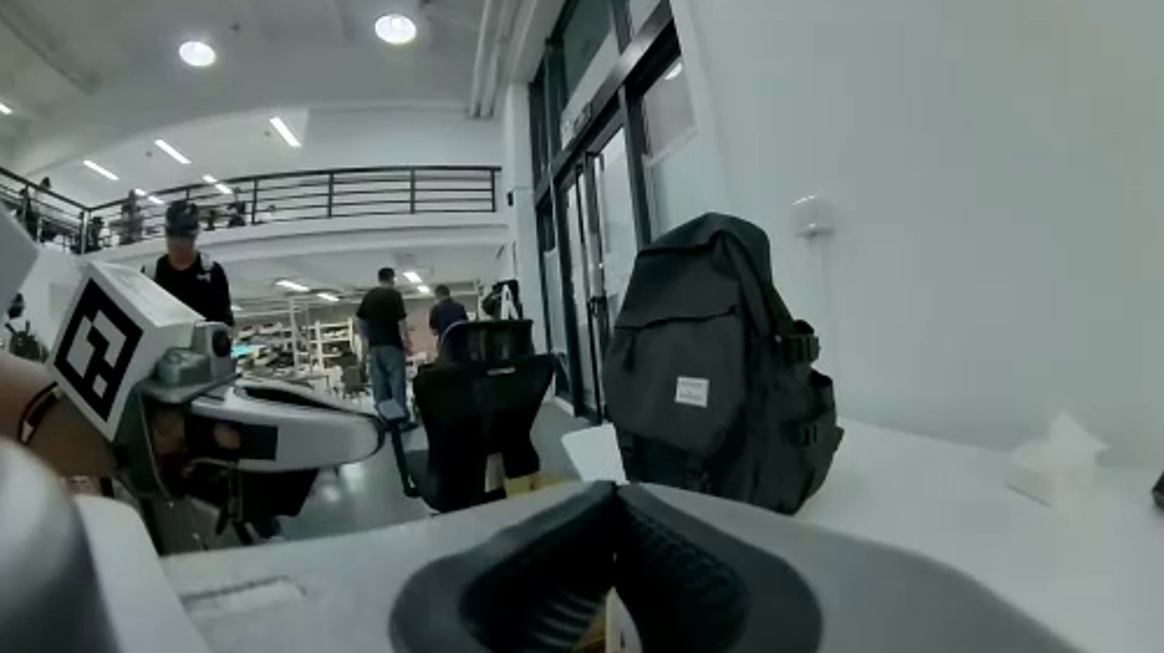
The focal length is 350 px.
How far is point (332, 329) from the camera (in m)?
5.746
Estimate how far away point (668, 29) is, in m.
1.595
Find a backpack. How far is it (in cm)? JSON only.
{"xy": [712, 367], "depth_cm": 38.8}
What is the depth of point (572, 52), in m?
3.424
